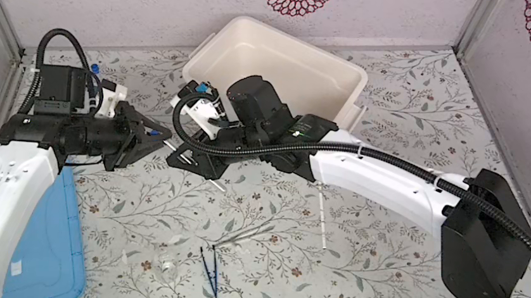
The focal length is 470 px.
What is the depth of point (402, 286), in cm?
85.9
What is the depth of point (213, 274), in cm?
86.8
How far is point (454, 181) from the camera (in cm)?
50.3
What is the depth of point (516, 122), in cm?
110.5
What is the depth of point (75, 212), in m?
0.954
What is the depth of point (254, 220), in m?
0.936
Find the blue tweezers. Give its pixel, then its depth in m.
(212, 273), 0.868 m
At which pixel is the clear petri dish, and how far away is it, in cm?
(167, 267), 87.8 cm
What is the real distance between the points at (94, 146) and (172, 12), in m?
0.591
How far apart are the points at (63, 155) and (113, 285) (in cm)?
37.5
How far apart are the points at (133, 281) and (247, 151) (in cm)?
36.3
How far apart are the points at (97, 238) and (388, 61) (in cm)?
82.4
